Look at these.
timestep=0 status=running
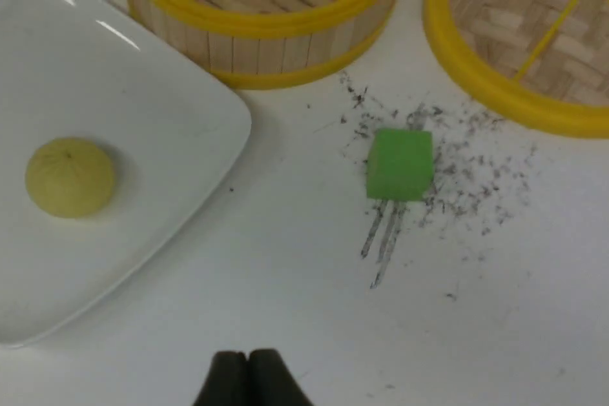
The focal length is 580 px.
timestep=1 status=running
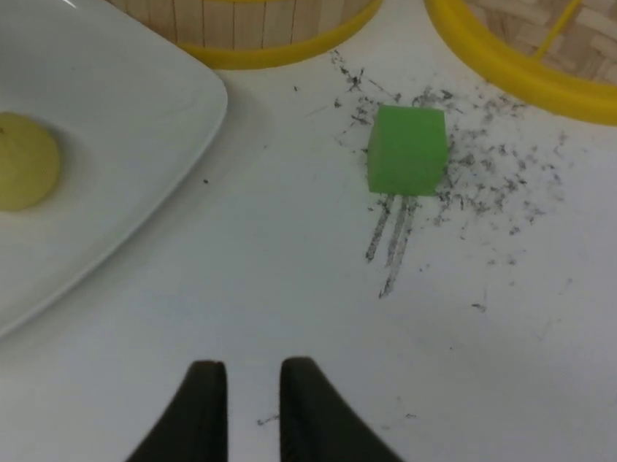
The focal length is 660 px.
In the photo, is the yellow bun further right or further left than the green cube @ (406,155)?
left

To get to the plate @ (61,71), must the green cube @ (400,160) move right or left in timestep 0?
left

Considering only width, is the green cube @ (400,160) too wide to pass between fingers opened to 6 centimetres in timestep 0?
no

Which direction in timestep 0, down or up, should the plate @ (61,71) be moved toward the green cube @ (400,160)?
down

